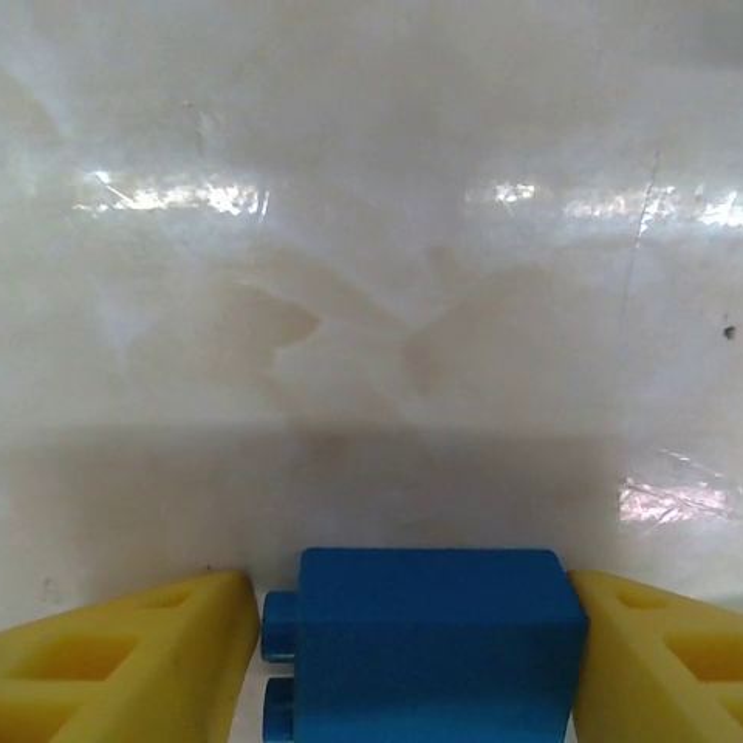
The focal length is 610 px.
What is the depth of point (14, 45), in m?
0.07
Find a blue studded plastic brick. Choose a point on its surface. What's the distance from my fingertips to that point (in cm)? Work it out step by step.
Where the fingertips would meet: pixel (400, 598), depth ≈ 9.4 cm
Blue studded plastic brick: pixel (417, 646), depth ≈ 7.6 cm
Ahead = object depth - fingertip depth = 7.6 - 9.4 = -1.8 cm
Right of the fingertips ≈ 0.2 cm
Down from the fingertips ≈ 0.0 cm
Total distance = sqrt(ahead^2 + right^2 + down^2) = sqrt((-1.8)^2 + 0.2^2 + 0.0^2) = 1.8 cm
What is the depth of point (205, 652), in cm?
7.3
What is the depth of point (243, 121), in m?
0.07
